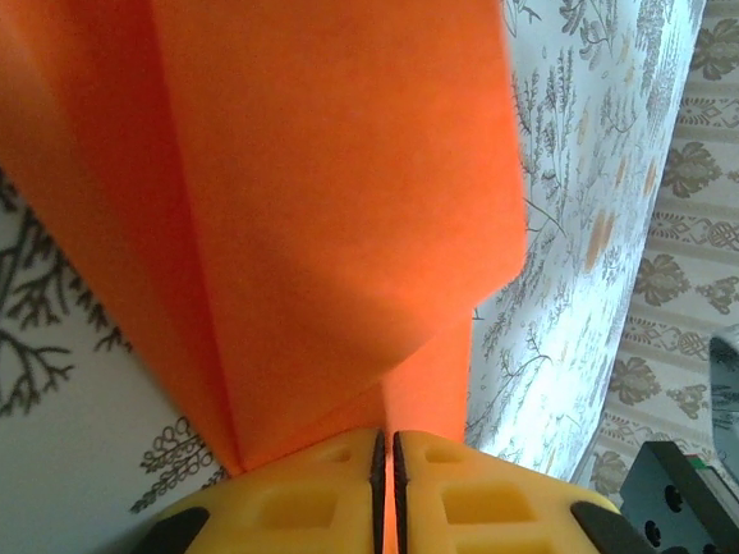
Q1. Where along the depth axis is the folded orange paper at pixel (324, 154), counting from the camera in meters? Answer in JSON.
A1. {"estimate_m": 0.066}

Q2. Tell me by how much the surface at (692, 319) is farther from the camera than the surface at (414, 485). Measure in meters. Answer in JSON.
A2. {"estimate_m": 0.539}

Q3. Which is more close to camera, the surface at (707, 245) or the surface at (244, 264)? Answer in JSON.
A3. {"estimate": "surface at (244, 264)"}

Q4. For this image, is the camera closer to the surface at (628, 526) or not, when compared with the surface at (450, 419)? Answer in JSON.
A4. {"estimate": true}

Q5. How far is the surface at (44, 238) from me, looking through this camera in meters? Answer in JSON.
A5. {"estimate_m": 0.045}

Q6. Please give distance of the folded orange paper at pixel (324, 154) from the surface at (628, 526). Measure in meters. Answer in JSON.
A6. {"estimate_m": 0.059}

